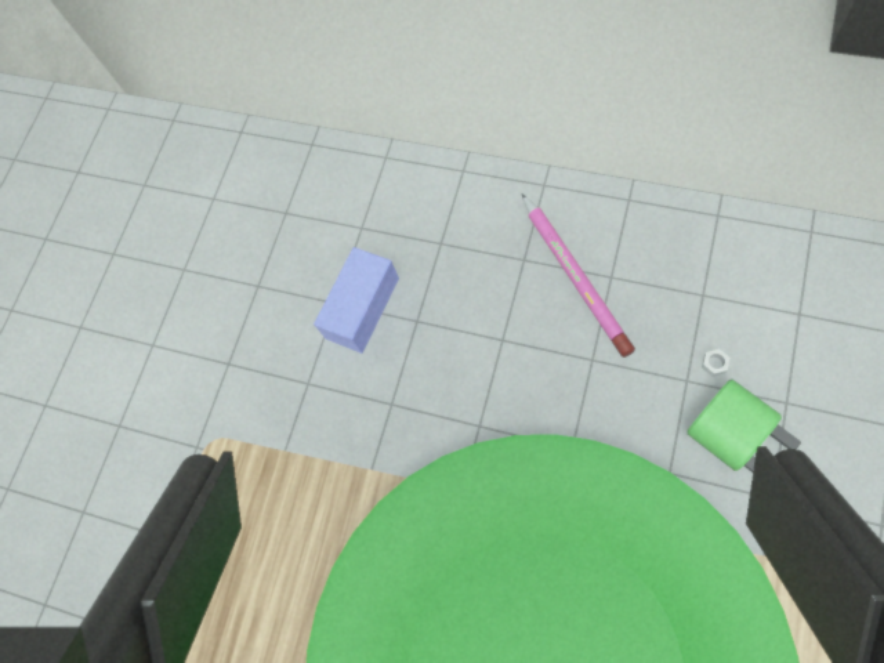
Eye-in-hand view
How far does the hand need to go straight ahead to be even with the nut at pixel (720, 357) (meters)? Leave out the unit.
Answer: 0.292
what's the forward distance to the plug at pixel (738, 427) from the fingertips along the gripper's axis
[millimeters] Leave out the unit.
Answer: 247
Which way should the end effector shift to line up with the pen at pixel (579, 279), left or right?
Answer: right
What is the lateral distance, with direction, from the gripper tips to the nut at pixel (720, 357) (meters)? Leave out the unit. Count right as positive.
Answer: +0.146
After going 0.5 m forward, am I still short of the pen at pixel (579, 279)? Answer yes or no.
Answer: No
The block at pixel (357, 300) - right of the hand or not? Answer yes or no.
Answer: No
